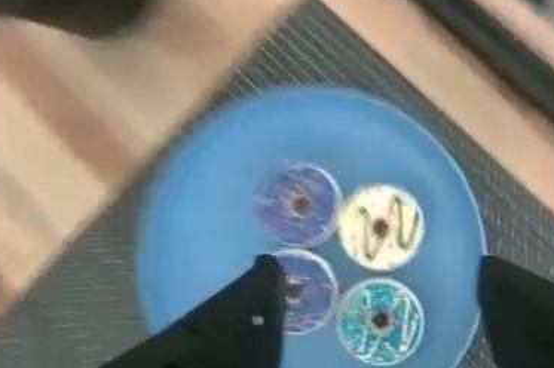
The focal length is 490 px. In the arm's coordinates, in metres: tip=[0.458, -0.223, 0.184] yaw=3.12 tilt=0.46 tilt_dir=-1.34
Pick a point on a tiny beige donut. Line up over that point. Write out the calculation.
Tiny beige donut: pixel (380, 218)
Going straight down, the gripper lands at: (391, 250)
Error right in the image: about -0.005 m
Error up in the image: about 0.018 m
Image right, in the arm's axes = (cos(yaw), sin(yaw)) = (cos(3.12), sin(3.12)) = (-1.000, 0.022)
Image up, in the arm's axes = (-sin(yaw), cos(yaw)) = (-0.022, -1.000)
Move = error right * image right + error up * image up = -0.005 * (-1.000, 0.022) + 0.018 * (-0.022, -1.000) = (0.005, -0.018) m
Goal = tip + move = (0.458, -0.223) + (0.005, -0.018) = (0.463, -0.241) m
Distance to move = sqrt(0.005^2 + (-0.018)^2) = 0.019 m
Lined up to begin with (within 0.02 m)? 0.019 < 0.02, so yes
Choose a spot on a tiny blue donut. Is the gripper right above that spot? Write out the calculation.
Tiny blue donut: pixel (380, 319)
Going straight down, the gripper lands at: (391, 250)
Error right in the image: about -0.006 m
Error up in the image: about -0.039 m
Image right, in the arm's axes = (cos(yaw), sin(yaw)) = (cos(3.12), sin(3.12)) = (-1.000, 0.022)
Image up, in the arm's axes = (-sin(yaw), cos(yaw)) = (-0.022, -1.000)
Move = error right * image right + error up * image up = -0.006 * (-1.000, 0.022) + (-0.039) * (-0.022, -1.000) = (0.007, 0.039) m
Goal = tip + move = (0.458, -0.223) + (0.007, 0.039) = (0.465, -0.184) m
Distance to move = sqrt(0.007^2 + 0.039^2) = 0.040 m
Lined up (within 0.02 m)? 0.040 >= 0.02, so no
